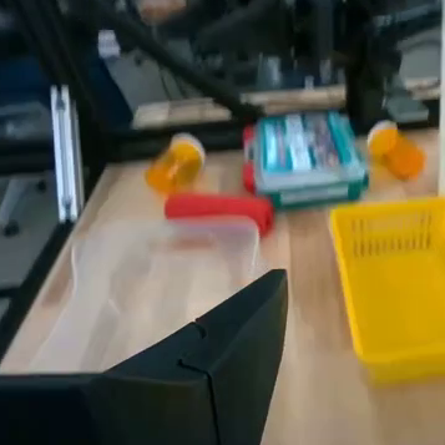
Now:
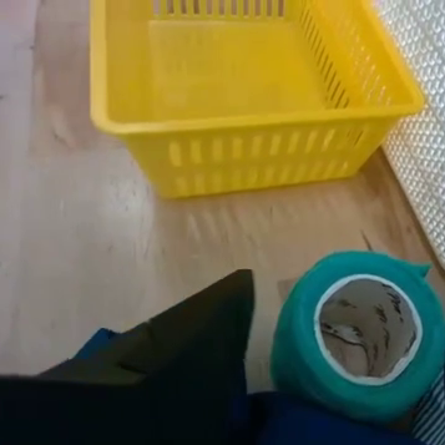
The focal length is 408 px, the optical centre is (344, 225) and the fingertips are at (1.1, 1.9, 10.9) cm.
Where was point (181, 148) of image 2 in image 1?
[391, 365]
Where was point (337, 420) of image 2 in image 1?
out of view
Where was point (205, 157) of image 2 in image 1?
[402, 368]
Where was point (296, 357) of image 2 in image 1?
out of view
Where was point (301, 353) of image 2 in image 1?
out of view
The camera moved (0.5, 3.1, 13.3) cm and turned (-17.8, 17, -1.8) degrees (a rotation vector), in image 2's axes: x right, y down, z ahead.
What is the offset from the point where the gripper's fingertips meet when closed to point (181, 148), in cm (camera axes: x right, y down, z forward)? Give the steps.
Same point in image 1: (391, 365)
Lens distortion: small
With the camera's turn undone = (391, 365) rotated by (17.8, -17, 1.8) degrees = (266, 233)
Disparity in x = 266 − 181 = 85 px
Pixels from centre = 266 − 344 = -78 px
Depth = (focal length × move right − pixels from centre × move ahead) ÷ disparity = (408 × 0.5 − (-78) × 13.3) ÷ 85 = (204 − (-1037.4)) ÷ 85 = 1241.4 ÷ 85 = 14.6 cm
Right of the camera = (x − centre x) × depth ÷ focal length = (181 − 344) × 14.6 ÷ 408 = -5.8 cm
Down from the camera = (y − centre y) × depth ÷ focal length = (148 − 225) × 14.6 ÷ 408 = -2.8 cm
Offset = (right, down, depth) − fingertips = (-5.8, -2.8, 14.6) − (1.1, 1.9, 10.9) = (-6.9, -4.7, 3.7) cm
Between the fingers? no
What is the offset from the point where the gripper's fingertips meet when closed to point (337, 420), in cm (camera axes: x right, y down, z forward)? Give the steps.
Same point in image 1: out of view, so can't triangulate
Depth by eye ≈ 9.2 cm
Right of the camera = (x − centre x) × depth ÷ focal length = (337 − 344) × 9.2 ÷ 408 = -0.2 cm
Down from the camera = (y − centre y) × depth ÷ focal length = (420 − 225) × 9.2 ÷ 408 = 4.4 cm
Offset = (right, down, depth) − fingertips = (-0.2, 4.4, 9.2) − (1.1, 1.9, 10.9) = (-1.3, 2.5, -1.7) cm
Between the fingers? no
